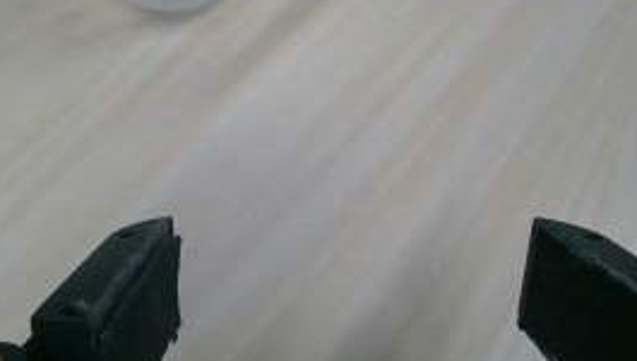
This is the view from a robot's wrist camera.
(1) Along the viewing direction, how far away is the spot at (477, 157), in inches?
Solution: About 6.6 inches from the camera.
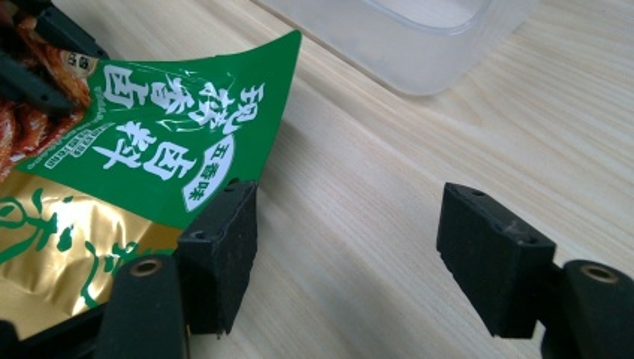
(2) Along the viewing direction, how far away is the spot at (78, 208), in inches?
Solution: About 5.7 inches from the camera.
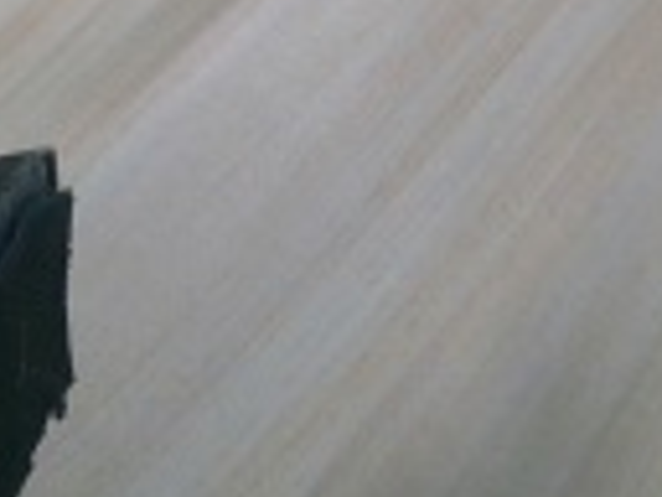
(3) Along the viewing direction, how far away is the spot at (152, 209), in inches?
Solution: About 6.6 inches from the camera.
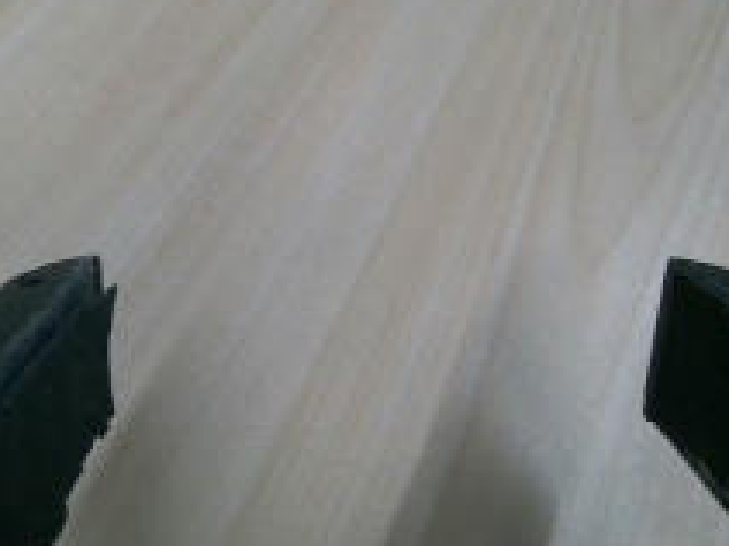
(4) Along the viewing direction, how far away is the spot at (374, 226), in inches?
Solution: About 5.4 inches from the camera.
